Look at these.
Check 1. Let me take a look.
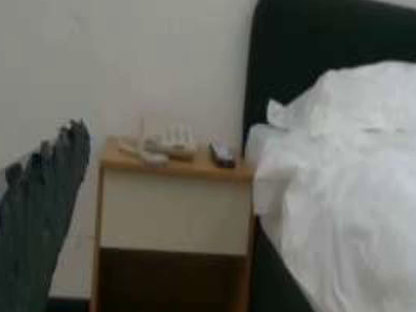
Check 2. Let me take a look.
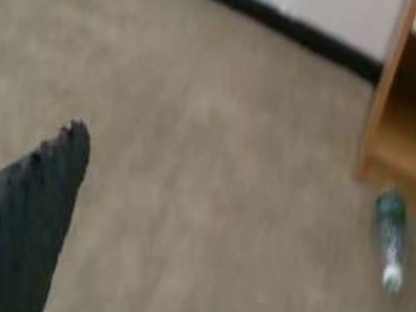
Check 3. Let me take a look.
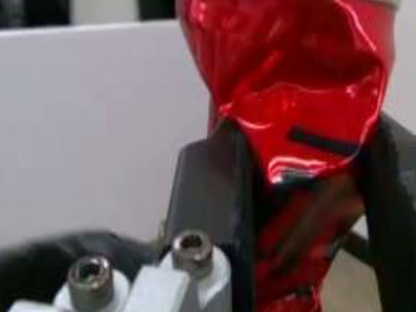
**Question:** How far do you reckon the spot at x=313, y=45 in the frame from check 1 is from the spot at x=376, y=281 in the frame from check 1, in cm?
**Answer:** 99 centimeters

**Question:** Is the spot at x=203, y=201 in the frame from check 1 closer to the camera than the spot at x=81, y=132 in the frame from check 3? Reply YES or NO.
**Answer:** NO

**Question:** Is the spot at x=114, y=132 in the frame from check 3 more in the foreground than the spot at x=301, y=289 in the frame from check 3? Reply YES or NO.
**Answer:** NO

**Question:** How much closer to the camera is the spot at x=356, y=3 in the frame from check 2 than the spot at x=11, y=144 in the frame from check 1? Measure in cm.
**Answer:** 34 centimeters

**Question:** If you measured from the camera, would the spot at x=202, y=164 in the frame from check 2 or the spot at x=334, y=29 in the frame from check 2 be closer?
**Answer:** the spot at x=202, y=164 in the frame from check 2

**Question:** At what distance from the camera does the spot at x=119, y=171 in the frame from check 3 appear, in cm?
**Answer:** 115 centimeters

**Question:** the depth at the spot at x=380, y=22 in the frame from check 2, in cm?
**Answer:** 120 centimeters

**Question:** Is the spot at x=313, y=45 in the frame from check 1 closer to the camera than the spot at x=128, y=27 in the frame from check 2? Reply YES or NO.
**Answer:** NO

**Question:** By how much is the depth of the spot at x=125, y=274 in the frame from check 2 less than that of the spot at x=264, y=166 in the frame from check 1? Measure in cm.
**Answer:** 35 centimeters

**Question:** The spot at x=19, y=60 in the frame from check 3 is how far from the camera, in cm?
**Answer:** 95 centimeters

